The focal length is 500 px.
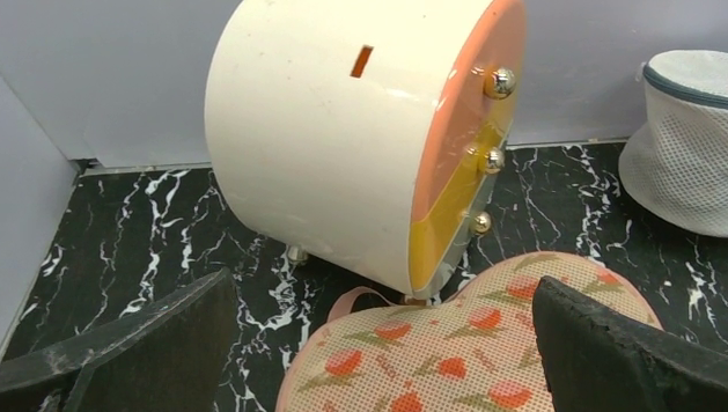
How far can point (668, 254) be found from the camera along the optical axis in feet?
1.565

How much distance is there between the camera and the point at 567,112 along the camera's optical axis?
22.83 inches

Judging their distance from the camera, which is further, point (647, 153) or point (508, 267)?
point (647, 153)

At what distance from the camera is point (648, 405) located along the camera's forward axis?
0.256ft

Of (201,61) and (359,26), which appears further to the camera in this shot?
(201,61)

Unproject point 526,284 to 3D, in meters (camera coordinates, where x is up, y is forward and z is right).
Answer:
(-0.066, 0.413, 0.137)

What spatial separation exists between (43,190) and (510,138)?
0.545 meters

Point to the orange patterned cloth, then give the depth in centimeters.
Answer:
[451,396], 35.4 centimeters

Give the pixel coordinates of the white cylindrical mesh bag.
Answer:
(727, 141)

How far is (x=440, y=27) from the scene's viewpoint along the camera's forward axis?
305 millimetres

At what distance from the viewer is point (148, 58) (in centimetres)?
52.6

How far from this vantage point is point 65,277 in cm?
51.3

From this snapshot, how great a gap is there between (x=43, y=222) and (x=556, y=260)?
0.540 meters

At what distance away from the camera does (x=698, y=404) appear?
0.065 metres

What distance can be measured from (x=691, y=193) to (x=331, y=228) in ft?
1.075

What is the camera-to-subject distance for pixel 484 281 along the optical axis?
425mm

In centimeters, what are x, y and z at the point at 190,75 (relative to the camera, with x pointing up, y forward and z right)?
(13.7, 54.3, -18.3)

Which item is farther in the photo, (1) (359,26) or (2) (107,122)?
(2) (107,122)

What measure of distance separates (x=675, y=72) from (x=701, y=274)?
0.193m
